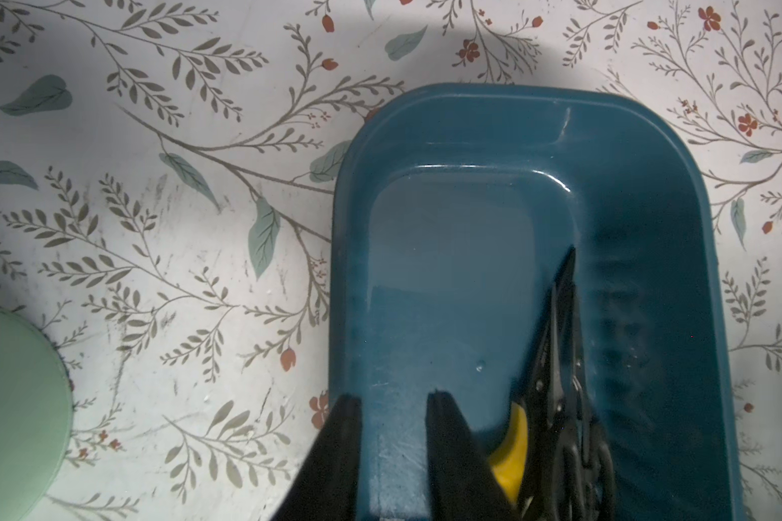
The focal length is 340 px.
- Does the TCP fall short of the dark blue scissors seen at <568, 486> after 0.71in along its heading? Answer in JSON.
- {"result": true}
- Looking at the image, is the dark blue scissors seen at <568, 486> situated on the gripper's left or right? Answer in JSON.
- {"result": "right"}
